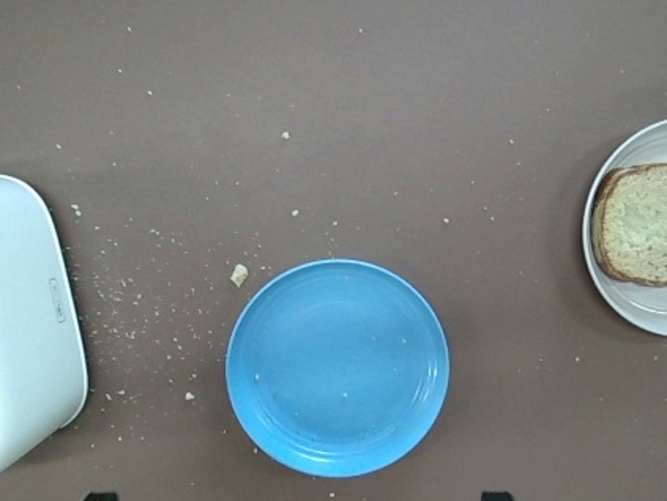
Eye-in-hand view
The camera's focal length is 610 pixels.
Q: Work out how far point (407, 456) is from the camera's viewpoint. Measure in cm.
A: About 56.8 centimetres.
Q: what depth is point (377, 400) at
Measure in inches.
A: About 22.0 inches.
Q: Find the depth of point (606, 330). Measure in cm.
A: About 56.5 centimetres.
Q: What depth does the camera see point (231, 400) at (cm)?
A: About 56.3 centimetres.
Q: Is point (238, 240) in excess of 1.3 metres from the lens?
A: No.
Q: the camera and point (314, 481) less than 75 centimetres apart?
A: Yes.
